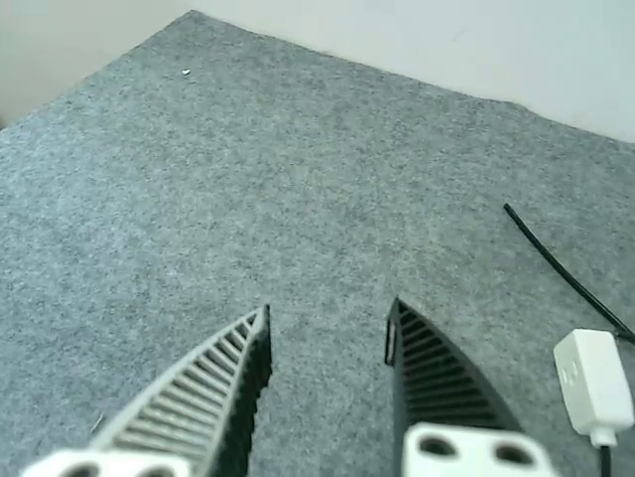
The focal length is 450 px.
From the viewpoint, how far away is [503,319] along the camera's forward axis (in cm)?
27.7

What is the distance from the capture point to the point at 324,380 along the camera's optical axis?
0.827 feet

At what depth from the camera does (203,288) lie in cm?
29.0

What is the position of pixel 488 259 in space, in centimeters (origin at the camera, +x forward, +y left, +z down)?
(30.5, -11.8, 1.4)

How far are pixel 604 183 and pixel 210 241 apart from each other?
306 millimetres

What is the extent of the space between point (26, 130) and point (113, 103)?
0.076 metres

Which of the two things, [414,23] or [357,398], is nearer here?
[357,398]

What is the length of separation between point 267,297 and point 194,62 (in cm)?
29.5

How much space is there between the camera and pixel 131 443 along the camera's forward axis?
0.259 feet

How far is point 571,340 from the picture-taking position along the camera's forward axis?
0.242 meters

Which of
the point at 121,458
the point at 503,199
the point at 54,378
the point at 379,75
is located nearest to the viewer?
the point at 121,458

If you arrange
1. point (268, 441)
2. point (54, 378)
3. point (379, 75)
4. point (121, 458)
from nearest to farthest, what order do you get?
point (121, 458) → point (268, 441) → point (54, 378) → point (379, 75)

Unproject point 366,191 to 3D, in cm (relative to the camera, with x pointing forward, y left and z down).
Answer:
(34.5, -4.0, -3.7)

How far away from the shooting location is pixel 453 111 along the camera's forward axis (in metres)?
0.409

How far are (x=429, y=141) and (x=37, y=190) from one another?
0.317 meters

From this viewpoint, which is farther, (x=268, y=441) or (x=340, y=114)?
(x=340, y=114)

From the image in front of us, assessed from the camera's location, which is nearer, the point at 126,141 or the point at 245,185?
the point at 245,185

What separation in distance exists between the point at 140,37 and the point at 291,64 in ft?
0.875

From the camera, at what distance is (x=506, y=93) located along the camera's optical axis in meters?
0.412

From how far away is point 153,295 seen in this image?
28.7 centimetres

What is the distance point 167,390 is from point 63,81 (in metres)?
0.836

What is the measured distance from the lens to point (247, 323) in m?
0.116

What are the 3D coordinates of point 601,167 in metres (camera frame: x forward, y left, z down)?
(0.363, -0.232, -0.058)
